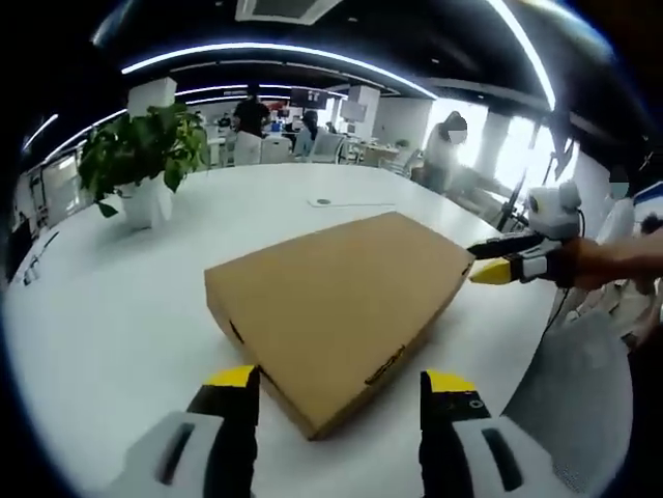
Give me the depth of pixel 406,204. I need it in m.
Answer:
Approximately 0.688 metres
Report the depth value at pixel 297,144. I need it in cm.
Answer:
Approximately 234.0 centimetres
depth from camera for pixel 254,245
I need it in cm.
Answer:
Approximately 36.6 centimetres
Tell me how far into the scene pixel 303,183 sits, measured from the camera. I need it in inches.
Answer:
Approximately 28.0 inches
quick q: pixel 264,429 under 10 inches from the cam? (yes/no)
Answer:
Yes
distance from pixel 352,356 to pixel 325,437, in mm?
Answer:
Approximately 94 millimetres
